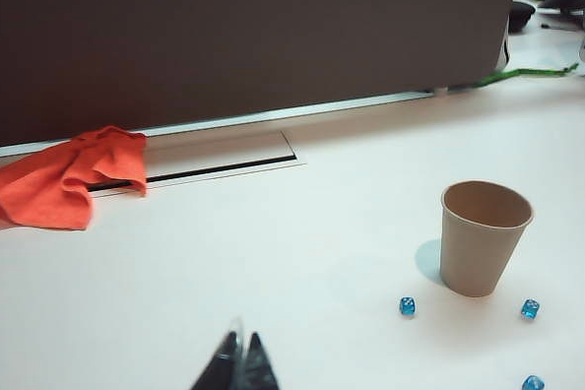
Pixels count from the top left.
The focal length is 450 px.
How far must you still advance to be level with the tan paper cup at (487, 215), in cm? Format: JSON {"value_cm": 29.3}
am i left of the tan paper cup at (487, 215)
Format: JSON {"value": true}
